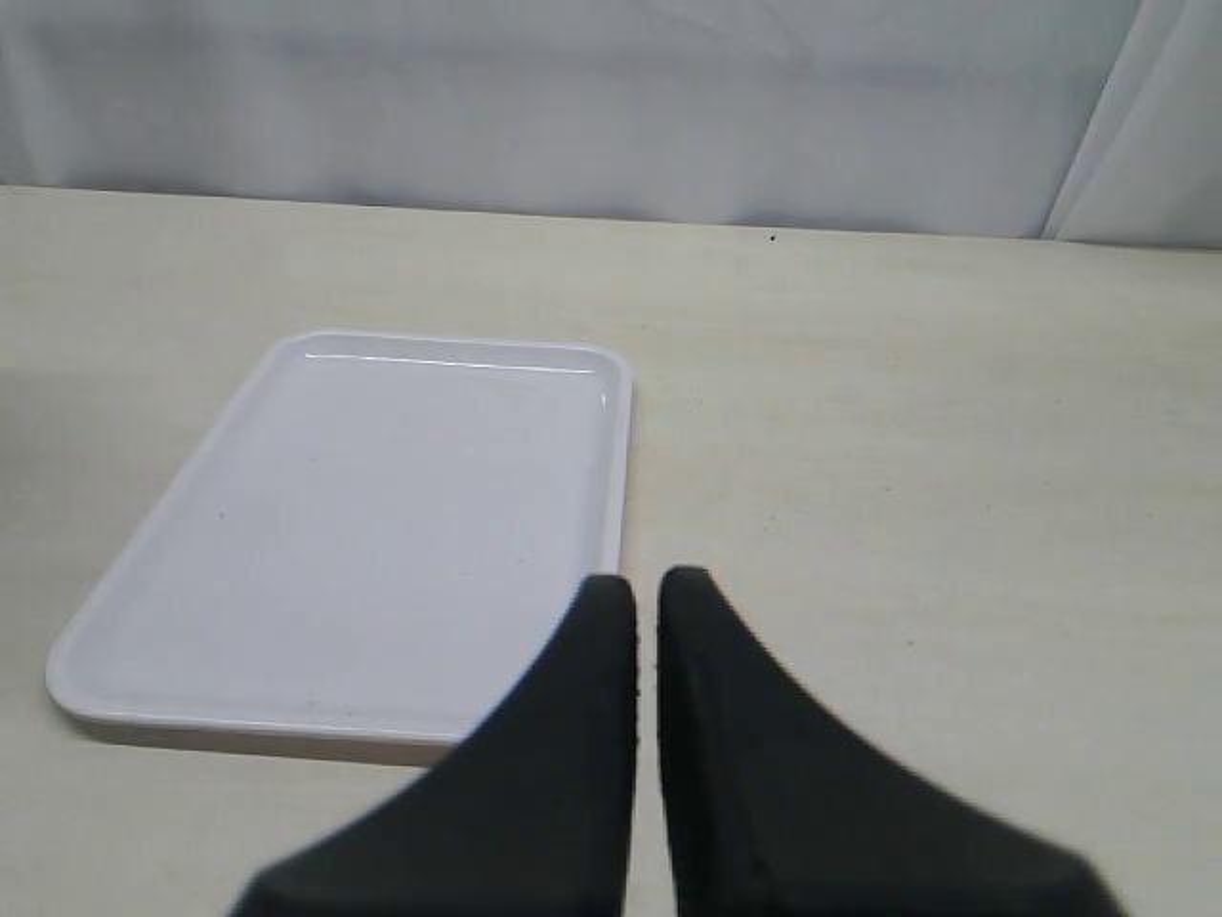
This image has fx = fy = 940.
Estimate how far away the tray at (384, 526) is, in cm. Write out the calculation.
Actual size ≈ 19.2 cm
Opposite edges: (144, 524), (617, 551)
Apparent size = √((617 − 144)² + (551 − 524)²) = 474 px
Distance = focal length × actual size / apparent size = 940 × 19.2 / 474 = 38.1 cm
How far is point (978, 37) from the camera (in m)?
0.587
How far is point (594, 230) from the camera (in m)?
0.657
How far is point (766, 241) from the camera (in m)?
0.648
